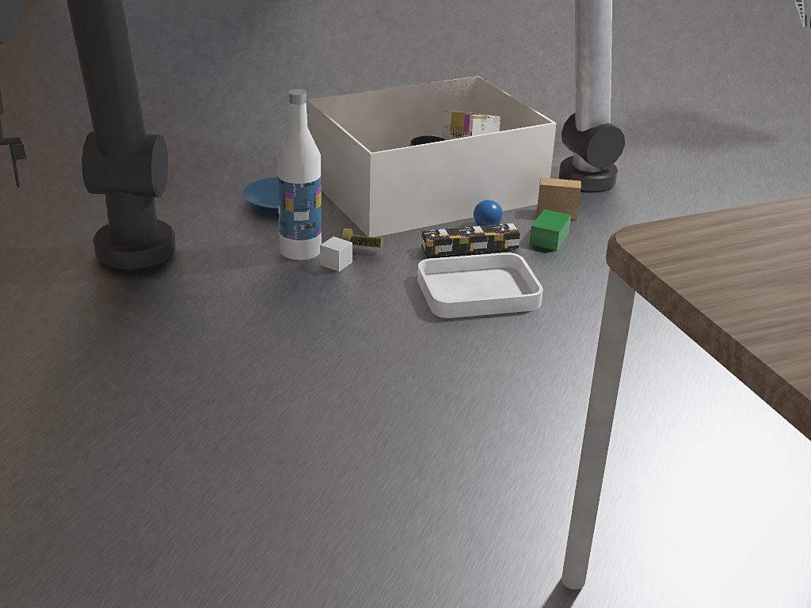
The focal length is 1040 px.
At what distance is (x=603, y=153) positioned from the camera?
2126 mm

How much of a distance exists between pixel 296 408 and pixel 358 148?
605mm

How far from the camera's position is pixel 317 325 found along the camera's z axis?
168.1 centimetres

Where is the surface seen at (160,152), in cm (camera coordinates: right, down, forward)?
(-42.1, -26.0, 178.2)

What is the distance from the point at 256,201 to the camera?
2.041m

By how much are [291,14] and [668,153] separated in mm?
1387

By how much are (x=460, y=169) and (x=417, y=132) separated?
1.003ft

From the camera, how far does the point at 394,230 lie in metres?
1.967

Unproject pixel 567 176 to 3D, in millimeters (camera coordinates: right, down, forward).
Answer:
(338, -267, 2166)

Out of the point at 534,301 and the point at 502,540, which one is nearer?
the point at 502,540

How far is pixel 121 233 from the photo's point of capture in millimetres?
1811

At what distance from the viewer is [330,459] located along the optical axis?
139.6 cm

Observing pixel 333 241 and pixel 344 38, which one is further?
pixel 344 38

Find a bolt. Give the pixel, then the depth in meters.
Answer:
(361, 239), 1.890 meters

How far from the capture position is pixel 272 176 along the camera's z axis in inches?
85.45

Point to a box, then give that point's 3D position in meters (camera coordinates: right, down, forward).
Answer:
(559, 196), at (0.300, -0.209, 2.023)

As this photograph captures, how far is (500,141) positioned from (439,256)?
0.268 metres

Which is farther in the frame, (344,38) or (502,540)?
(344,38)

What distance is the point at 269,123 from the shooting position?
242.9 cm
